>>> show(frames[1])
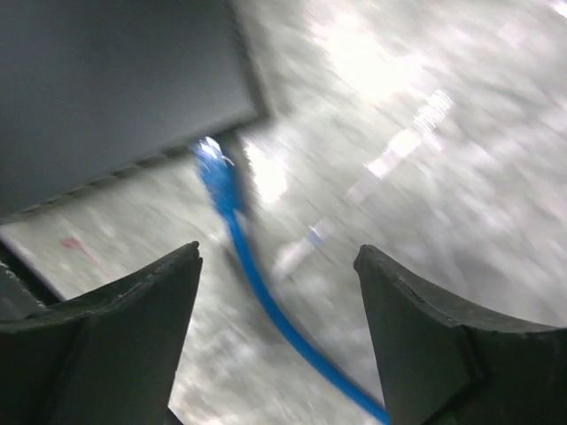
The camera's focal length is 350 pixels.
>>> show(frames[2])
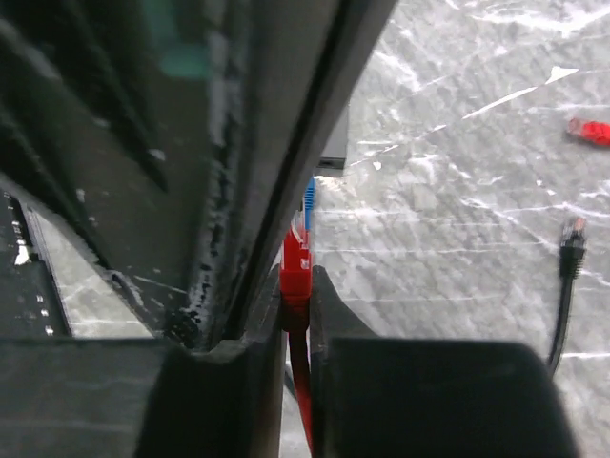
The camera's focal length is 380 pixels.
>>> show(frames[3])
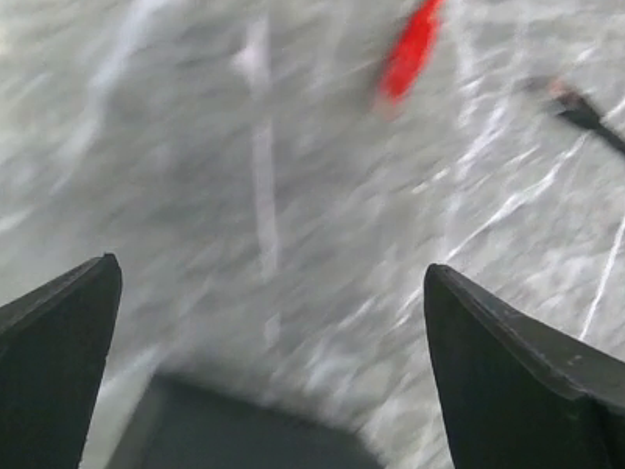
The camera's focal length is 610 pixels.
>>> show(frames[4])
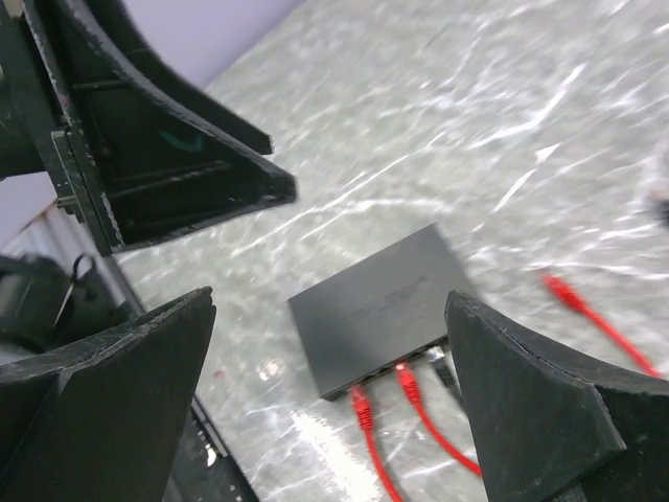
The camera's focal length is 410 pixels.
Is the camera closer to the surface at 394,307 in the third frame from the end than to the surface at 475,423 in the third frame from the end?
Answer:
No.
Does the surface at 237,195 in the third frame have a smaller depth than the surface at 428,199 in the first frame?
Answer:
No.
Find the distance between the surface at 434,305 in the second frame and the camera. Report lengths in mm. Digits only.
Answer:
269
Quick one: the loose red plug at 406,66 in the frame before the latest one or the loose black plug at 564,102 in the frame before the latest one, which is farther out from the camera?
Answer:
loose black plug
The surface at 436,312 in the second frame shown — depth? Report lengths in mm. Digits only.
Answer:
268
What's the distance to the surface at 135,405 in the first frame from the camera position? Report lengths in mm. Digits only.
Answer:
91
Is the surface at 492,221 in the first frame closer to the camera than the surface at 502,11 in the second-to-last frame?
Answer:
Yes.
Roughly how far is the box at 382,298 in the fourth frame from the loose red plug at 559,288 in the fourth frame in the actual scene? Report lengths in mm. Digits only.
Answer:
148
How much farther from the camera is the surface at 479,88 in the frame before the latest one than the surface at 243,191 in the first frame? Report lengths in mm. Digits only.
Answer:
98
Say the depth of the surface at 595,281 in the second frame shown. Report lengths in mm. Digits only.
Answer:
269
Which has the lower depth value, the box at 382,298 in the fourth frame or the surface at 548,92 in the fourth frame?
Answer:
box at 382,298 in the fourth frame
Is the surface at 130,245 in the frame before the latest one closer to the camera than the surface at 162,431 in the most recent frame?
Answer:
No.
